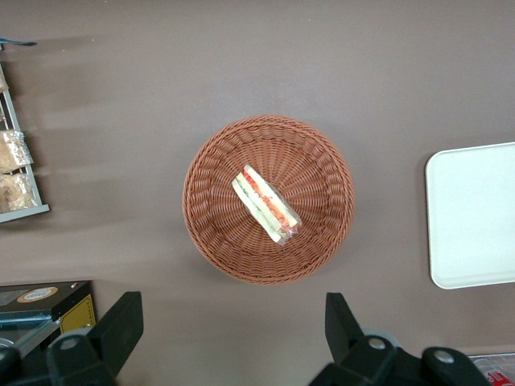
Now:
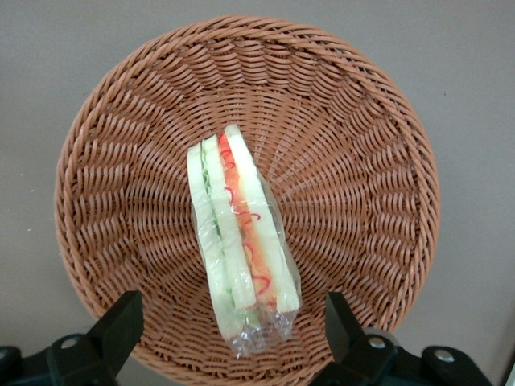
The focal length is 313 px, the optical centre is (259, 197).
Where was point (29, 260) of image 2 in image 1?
[176, 263]
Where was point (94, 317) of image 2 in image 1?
[220, 270]
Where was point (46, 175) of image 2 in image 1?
[170, 220]
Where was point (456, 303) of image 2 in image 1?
[387, 203]
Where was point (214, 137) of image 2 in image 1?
[240, 173]
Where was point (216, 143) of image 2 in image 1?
[243, 175]
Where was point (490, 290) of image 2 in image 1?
[400, 190]
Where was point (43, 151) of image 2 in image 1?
[165, 210]
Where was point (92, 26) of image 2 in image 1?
[166, 145]
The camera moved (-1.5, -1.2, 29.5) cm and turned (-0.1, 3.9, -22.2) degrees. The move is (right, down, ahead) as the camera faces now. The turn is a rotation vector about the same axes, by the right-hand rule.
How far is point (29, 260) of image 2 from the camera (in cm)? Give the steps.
In image 1: (176, 263)
Lens distortion: small
Corrected for the turn = (176, 263) rotated by (0.1, -3.9, 22.2) degrees = (134, 223)
Parallax in x = 134 − 29 = 105 px
Pixels from centre = 134 − 259 = -125 px
Depth = (focal length × move right − pixels from centre × move ahead) / parallax = (313 × (-1.5) − (-125) × 29.5) / 105 = (-469.5 − (-3687.5)) / 105 = 3218 / 105 = 30.6 cm
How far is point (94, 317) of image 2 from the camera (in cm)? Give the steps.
In image 1: (220, 270)
Lens distortion: small
Corrected for the turn = (220, 270) rotated by (0.1, -3.9, 22.2) degrees = (174, 246)
Parallax in x = 174 − 94 = 80 px
Pixels from centre = 174 − 259 = -85 px
Depth = (focal length × move right − pixels from centre × move ahead) / parallax = (313 × (-1.5) − (-85) × 29.5) / 80 = (-469.5 − (-2507.5)) / 80 = 2038 / 80 = 25.5 cm
